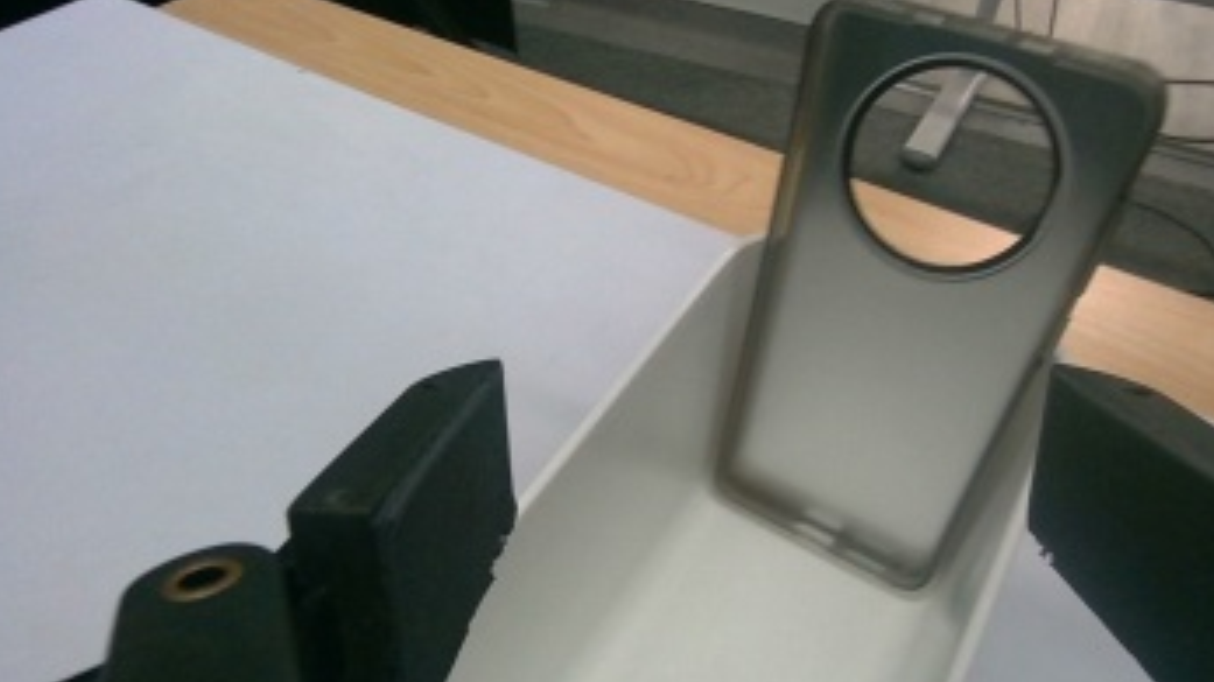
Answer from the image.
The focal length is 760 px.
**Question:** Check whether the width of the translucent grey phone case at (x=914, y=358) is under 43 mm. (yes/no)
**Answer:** no

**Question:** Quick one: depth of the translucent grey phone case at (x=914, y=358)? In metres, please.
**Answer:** 0.212 m

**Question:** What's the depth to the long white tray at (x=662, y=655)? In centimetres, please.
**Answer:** 23.6 cm

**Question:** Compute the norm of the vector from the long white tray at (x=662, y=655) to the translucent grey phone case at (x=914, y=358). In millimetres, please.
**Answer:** 119 mm

